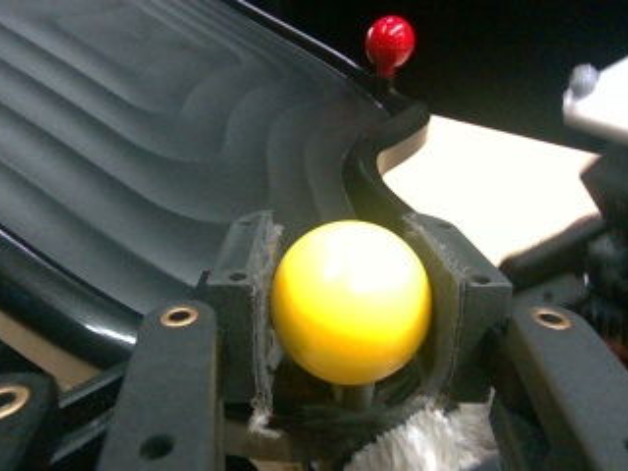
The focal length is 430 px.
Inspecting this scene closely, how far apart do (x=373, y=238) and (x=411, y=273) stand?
0.011 metres

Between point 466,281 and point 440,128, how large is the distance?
0.511 meters

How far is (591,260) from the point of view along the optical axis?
0.136m

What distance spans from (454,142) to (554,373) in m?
0.489

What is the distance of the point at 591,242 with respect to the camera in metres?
0.138

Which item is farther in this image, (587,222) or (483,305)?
(587,222)

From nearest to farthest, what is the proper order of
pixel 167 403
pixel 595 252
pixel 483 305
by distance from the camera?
pixel 167 403 < pixel 483 305 < pixel 595 252

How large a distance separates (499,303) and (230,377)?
52 millimetres

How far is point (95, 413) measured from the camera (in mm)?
68

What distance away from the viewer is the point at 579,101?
0.365ft

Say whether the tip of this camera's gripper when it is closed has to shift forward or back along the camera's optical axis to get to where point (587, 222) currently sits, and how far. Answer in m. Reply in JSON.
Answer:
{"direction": "forward", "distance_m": 0.031}

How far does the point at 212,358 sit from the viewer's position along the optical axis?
6.3 centimetres

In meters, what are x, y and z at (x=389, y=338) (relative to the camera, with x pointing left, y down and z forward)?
(-0.015, 0.020, 0.084)

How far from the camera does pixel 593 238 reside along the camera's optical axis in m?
0.139

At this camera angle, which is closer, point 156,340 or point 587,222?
point 156,340

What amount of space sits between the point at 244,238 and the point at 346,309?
0.029m

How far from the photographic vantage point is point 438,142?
51.1 cm

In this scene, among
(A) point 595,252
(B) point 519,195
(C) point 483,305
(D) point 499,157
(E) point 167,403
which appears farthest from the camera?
(D) point 499,157

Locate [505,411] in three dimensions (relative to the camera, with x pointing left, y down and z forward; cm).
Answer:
(-3.2, 2.9, 7.2)

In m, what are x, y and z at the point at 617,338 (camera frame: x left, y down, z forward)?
(-0.089, 0.030, 0.127)

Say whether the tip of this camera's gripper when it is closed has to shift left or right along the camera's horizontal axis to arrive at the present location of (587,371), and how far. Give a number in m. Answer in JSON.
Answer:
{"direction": "right", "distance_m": 0.032}

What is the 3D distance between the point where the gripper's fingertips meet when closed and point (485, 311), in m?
0.043

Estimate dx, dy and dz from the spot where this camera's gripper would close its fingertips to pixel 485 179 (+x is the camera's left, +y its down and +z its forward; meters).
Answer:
(-0.166, -0.058, 0.321)

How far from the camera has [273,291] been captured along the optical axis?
0.305ft

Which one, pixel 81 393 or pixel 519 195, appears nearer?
pixel 81 393

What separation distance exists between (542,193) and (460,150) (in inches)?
4.32

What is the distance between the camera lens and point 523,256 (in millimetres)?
151
